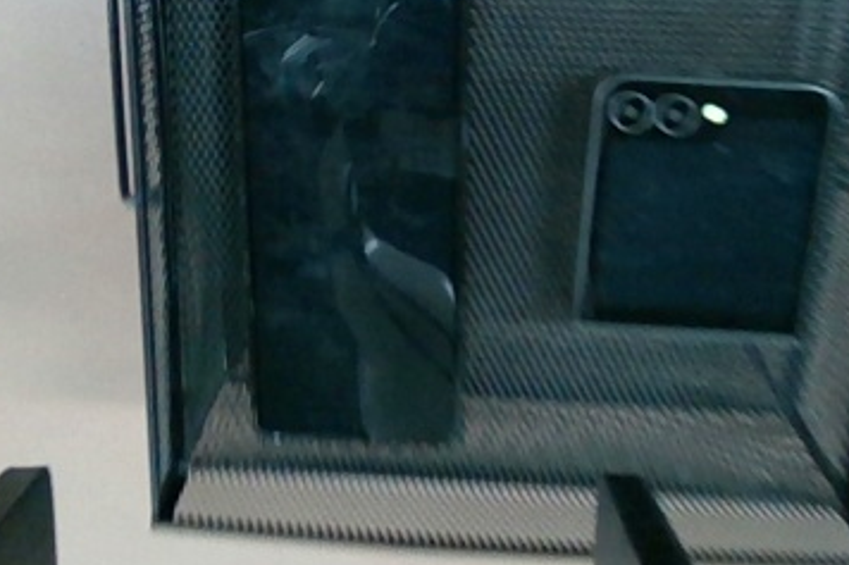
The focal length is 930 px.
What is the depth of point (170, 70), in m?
0.293
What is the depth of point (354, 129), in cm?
28.3
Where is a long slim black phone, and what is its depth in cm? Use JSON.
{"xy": [351, 206], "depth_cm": 29.0}
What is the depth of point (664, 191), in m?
0.280
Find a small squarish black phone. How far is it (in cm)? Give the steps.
Position in the image: (699, 203)
Edge pixels: (693, 327), (715, 87)
Apparent size = √((715 - 693)² + (327 - 87)²) = 241 px
True size ≈ 7.7 cm
Distance = focal length · true size / apparent size = 930 · 7.7 / 241 = 29.7 cm
